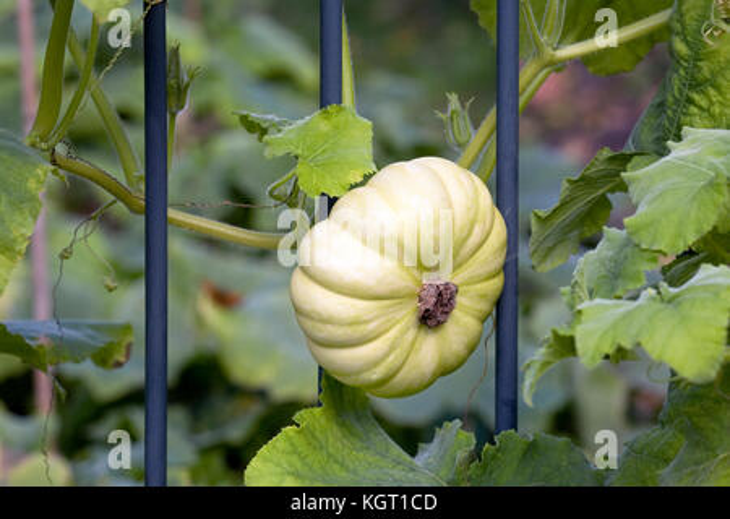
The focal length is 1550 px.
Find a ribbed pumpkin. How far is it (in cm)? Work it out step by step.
Location: (401, 278)
Edges: (341, 380), (464, 169)
Size in the image = √((464 - 341)² + (380 - 169)²) = 244 px
True size ≈ 16.0 cm
Distance = focal length · true size / size in the image = 1550 · 16.0 / 244 = 101.6 cm
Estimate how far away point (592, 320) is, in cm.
91.4
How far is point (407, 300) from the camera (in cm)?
102.6
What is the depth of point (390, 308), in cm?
102.1
